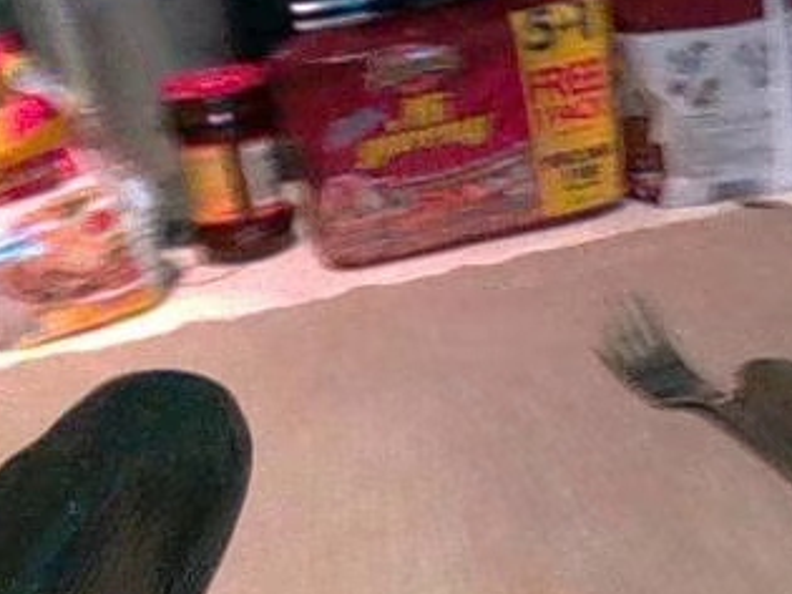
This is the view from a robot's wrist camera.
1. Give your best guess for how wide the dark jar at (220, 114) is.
52 mm
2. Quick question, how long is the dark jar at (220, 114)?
106 mm
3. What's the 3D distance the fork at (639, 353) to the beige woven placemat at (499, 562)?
137 mm
